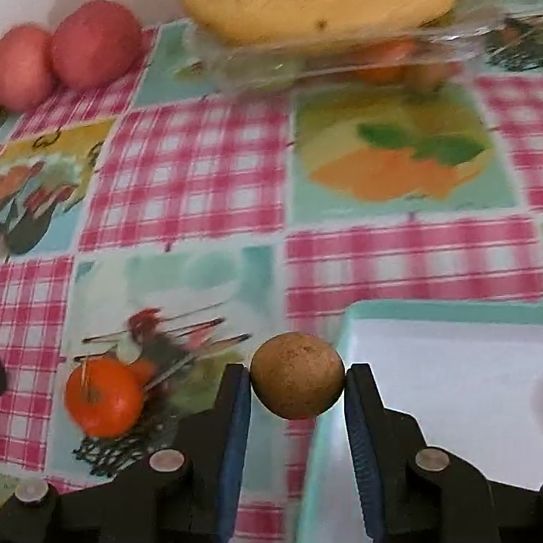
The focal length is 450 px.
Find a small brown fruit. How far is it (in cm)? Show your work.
Position in the image: (296, 372)
Edges: (284, 334), (311, 417)
Size in pixels = √((311 - 284)² + (417 - 334)²) = 87 px
Physical size ≈ 2.5 cm
Distance = focal length × physical size / size in pixels = 450 × 2.5 / 87 = 12.9 cm
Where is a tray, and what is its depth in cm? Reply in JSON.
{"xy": [489, 378], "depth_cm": 17.1}
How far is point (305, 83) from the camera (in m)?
0.272
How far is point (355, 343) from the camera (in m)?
0.184
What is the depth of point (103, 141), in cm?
28.7
